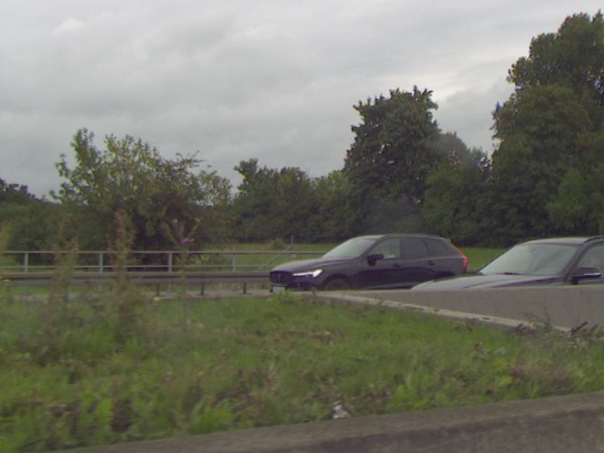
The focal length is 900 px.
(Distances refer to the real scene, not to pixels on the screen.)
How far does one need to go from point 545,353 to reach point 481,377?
0.89 metres

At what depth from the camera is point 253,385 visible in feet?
10.3

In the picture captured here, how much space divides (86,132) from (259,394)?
160ft

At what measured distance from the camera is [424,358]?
373cm

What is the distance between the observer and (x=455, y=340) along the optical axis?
14.5 ft

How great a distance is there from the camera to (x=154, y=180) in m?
50.1

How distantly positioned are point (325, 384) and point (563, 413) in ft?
2.88

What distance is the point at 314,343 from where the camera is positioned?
4.06 m

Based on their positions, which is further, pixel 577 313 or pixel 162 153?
pixel 162 153

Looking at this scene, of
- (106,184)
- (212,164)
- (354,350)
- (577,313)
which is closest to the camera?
(354,350)

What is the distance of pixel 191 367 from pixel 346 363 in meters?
0.66

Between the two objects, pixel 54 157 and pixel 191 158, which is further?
pixel 191 158

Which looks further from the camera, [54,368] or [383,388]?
[54,368]

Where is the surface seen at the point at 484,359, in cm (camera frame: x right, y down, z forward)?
(77, 54, 380)

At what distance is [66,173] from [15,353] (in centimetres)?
4718

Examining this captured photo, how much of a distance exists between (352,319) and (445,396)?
2.71 m

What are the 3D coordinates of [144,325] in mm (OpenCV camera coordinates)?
(-783, 474, 4464)

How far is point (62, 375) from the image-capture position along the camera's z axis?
3310 mm

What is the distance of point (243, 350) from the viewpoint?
3.97m

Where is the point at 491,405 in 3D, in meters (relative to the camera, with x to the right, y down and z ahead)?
(0.60, 0.55, 2.88)

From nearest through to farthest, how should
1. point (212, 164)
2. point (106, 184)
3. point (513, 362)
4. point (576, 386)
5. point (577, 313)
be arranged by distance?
point (576, 386)
point (513, 362)
point (577, 313)
point (106, 184)
point (212, 164)

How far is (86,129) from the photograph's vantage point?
49992mm

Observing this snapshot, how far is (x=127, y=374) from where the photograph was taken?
334 cm
